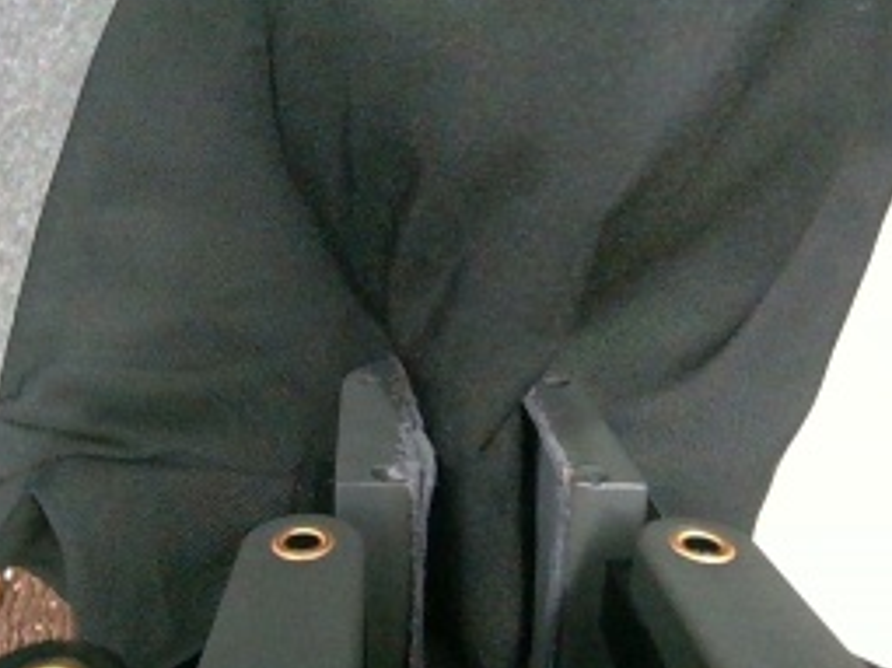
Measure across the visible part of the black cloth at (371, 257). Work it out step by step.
Physical span ≈ 16.0 cm
Opposite edges: (63, 147), (804, 412)
Span in the image = √((804 − 63)² + (412 − 147)²) = 787 px
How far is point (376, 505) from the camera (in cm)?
8.0
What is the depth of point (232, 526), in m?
0.130
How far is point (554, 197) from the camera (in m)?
0.093
